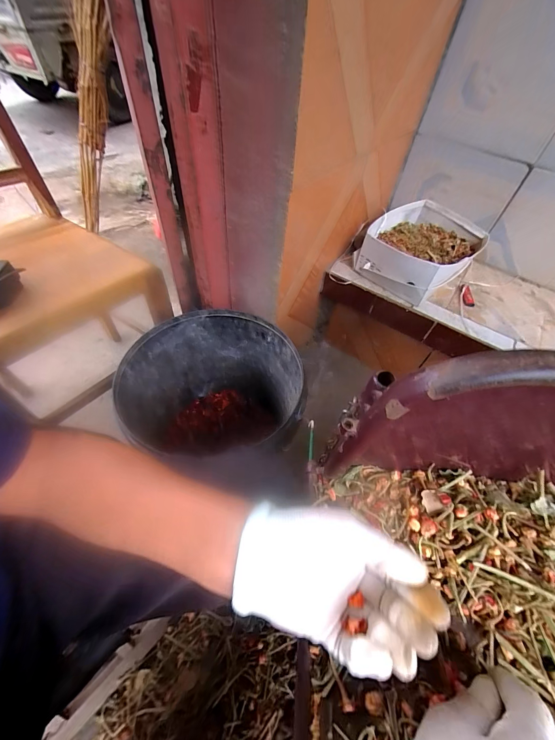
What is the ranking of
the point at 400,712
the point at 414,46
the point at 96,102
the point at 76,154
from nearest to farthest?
the point at 400,712 < the point at 414,46 < the point at 96,102 < the point at 76,154

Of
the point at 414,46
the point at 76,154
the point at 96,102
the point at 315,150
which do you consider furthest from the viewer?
the point at 76,154

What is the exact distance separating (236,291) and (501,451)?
0.591 m

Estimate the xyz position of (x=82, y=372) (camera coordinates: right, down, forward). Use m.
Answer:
(-0.654, 0.009, 0.972)

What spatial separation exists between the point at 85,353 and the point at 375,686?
111.8cm

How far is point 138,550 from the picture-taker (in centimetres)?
23.4

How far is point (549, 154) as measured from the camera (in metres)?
0.660

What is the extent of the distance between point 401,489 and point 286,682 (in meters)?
0.460

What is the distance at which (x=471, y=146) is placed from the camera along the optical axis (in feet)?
2.426

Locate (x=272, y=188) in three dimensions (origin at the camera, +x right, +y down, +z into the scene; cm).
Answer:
(-0.9, -31.7, 50.5)

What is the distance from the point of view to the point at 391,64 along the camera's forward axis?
0.510 meters

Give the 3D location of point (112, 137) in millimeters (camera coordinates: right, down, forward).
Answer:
(-1146, -1619, 2015)

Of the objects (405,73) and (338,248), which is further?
(338,248)

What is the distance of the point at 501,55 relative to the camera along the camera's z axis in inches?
24.24

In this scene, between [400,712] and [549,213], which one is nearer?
[400,712]

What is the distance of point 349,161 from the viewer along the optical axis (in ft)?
1.960

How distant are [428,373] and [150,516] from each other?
0.746 ft

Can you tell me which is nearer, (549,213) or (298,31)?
(298,31)

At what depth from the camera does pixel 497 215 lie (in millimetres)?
789

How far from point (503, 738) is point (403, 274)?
0.716 metres

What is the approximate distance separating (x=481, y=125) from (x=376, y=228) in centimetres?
33.8

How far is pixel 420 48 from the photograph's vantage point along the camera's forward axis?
55.3 cm

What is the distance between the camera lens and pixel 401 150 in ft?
2.583
